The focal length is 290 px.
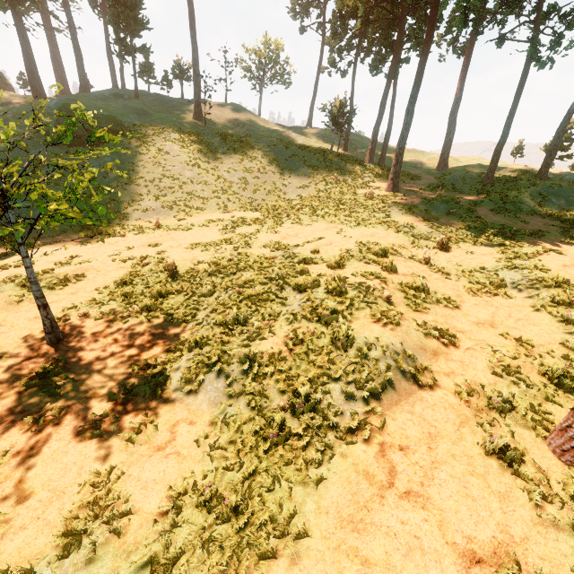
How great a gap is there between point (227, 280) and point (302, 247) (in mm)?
3958

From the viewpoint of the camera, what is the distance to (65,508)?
4824 millimetres

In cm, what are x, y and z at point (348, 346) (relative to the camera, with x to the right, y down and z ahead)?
(157, 153, 734)

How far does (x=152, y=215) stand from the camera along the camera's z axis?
21.6 meters

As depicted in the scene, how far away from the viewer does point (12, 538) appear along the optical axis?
4.46 metres

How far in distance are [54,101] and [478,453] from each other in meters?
45.9

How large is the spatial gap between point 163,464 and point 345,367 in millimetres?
4218

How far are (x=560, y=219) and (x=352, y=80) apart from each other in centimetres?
3039

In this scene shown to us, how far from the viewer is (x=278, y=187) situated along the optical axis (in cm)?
2683

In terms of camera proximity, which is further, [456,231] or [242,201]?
[242,201]

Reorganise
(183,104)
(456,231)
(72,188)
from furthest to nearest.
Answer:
(183,104) > (456,231) > (72,188)

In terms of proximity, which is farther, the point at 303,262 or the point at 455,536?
the point at 303,262

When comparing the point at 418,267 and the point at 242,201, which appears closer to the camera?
the point at 418,267

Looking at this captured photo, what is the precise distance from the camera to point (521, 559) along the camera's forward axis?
389 centimetres

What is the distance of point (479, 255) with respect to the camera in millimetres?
14023

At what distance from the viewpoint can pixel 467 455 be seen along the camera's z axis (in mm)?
5176

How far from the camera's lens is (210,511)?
4602mm

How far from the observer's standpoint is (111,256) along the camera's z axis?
50.0 ft

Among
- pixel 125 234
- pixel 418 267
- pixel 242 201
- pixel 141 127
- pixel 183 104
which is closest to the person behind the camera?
pixel 418 267

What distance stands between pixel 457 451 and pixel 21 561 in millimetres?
7154

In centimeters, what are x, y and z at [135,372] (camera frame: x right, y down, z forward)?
(-415, 235, 788)

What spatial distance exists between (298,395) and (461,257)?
38.2 ft

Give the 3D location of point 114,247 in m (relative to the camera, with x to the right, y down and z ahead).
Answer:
(-10.03, -2.32, 16.67)
